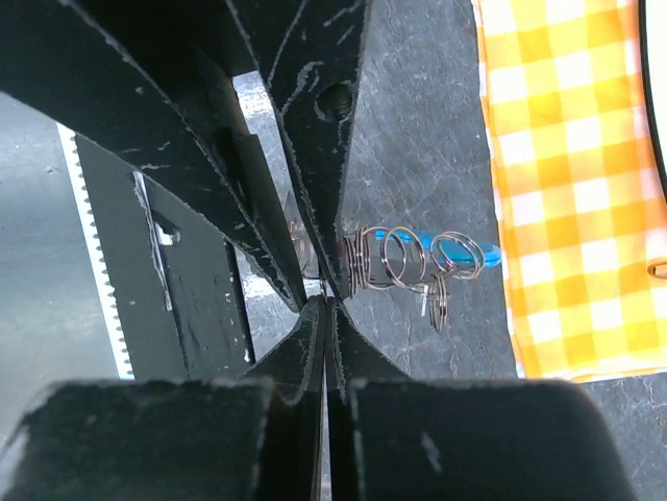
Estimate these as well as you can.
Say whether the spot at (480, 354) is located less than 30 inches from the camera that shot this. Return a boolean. True
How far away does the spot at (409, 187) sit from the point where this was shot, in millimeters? Along the camera's viewing axis, the spot at (409, 187) is 342 millimeters out.
